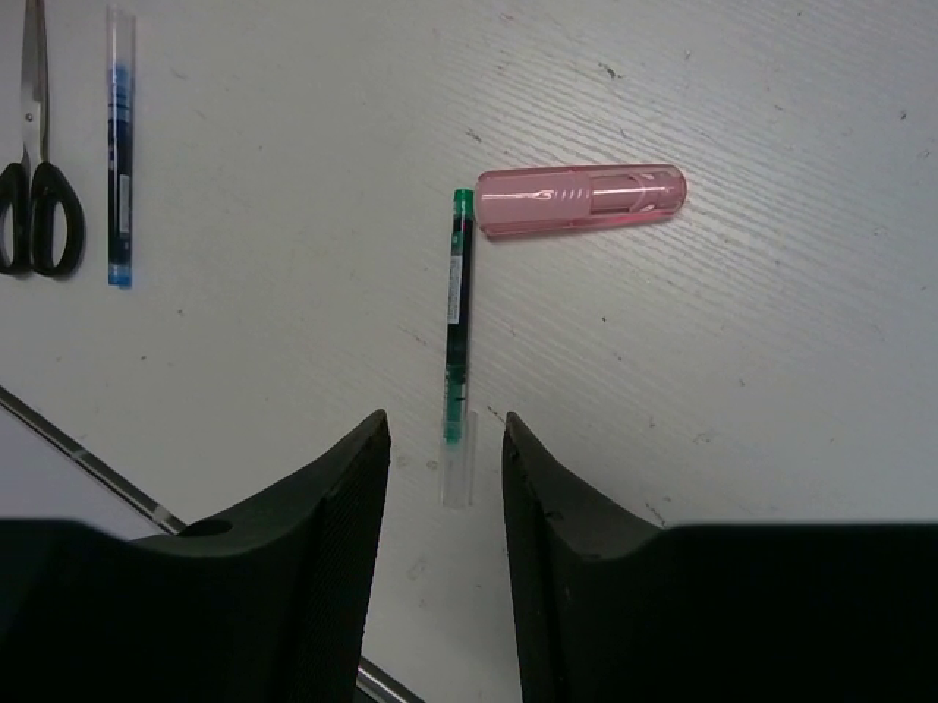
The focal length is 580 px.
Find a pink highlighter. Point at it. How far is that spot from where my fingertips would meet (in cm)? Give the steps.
Where the fingertips would meet: at (444, 424), depth ≈ 14.9 cm
Pink highlighter: at (529, 201), depth ≈ 23.7 cm
Forward = object depth - fingertip depth = 23.7 - 14.9 = 8.8 cm
Right of the fingertips ≈ 3.1 cm
Down from the fingertips ≈ -8.2 cm
Straight-line distance = √(forward² + right² + down²) = √(8.8² + 3.1² + (-8.2)²) = 12.4 cm
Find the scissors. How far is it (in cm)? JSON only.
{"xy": [34, 201], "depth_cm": 31.3}
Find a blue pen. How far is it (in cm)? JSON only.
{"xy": [122, 21], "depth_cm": 29.7}
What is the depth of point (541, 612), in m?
0.073
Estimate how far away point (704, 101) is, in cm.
22.9
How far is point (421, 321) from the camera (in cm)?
26.7
